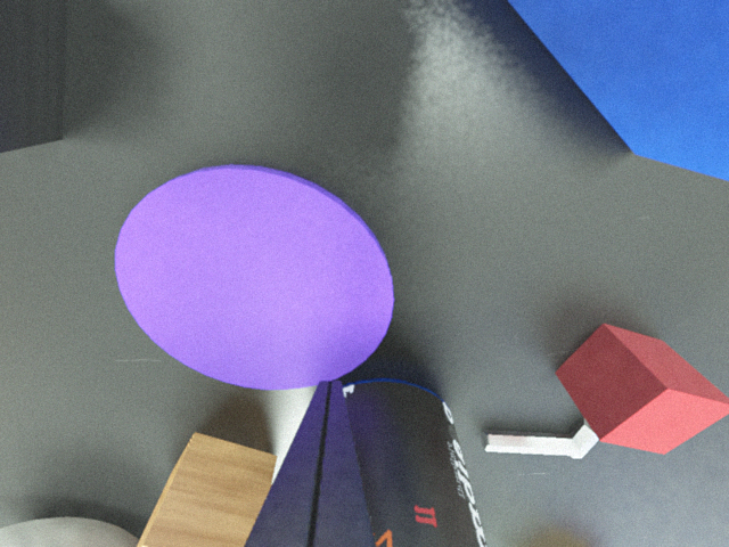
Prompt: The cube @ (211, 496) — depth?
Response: roughly 13.3 centimeters

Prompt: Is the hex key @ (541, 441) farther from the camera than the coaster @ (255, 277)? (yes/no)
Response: yes

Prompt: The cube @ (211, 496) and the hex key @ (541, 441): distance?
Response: roughly 15.0 centimeters

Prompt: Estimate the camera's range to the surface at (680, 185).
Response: roughly 8.7 centimeters

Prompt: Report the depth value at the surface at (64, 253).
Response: roughly 9.5 centimeters

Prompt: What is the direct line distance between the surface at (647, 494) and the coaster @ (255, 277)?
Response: roughly 26.2 centimeters

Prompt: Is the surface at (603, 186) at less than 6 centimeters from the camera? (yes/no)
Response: no

